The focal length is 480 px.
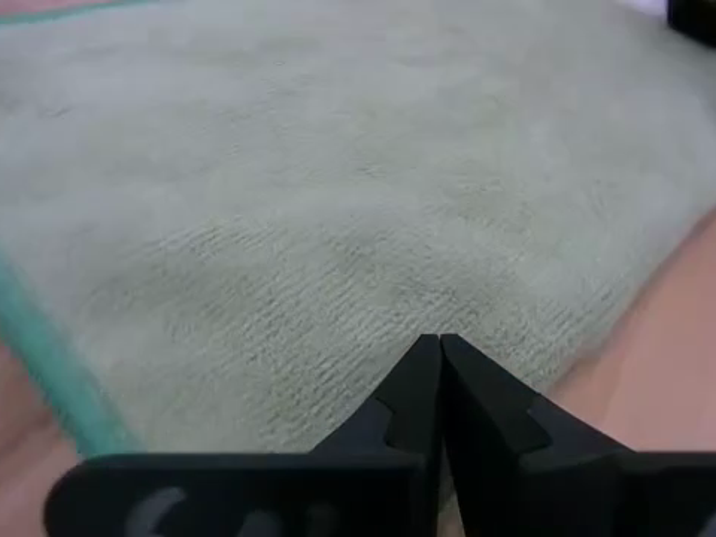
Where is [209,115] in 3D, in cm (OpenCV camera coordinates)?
(-4.3, -4.4, 14.4)

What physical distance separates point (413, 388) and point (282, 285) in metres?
0.04

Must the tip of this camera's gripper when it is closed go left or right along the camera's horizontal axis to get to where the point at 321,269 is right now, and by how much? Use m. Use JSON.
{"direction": "left", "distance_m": 0.026}

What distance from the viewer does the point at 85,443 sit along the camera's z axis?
0.308ft

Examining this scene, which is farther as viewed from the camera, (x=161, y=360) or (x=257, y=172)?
(x=257, y=172)

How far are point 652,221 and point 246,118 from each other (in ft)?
0.40

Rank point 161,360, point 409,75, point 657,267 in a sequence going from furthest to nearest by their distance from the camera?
point 409,75 > point 657,267 > point 161,360

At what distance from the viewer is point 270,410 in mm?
97

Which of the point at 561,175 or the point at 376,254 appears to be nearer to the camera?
the point at 376,254

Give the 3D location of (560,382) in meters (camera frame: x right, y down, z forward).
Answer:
(0.049, 0.028, 0.113)

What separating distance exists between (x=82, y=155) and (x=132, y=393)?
2.74 inches

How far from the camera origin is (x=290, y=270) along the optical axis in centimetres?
11.2

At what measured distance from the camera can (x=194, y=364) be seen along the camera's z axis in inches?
3.96

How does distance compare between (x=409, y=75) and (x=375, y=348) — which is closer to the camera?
(x=375, y=348)

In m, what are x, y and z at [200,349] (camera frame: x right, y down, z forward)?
(-0.032, 0.017, 0.102)

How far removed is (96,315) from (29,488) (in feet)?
0.11

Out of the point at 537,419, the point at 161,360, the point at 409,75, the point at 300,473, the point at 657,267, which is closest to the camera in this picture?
the point at 300,473

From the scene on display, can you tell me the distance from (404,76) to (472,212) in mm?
64

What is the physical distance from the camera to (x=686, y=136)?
0.528ft

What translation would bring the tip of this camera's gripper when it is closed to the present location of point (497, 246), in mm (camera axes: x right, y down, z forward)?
(18, -26, 12)

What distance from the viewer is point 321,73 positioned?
16.1 cm

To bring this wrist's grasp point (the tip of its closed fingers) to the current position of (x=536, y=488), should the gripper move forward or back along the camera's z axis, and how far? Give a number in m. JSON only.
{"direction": "back", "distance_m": 0.059}

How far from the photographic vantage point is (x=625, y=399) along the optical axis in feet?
0.36

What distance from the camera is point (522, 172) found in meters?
0.14

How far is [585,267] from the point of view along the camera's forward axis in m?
0.12

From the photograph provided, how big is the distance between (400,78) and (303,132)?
44 mm

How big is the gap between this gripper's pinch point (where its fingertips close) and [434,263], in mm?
22
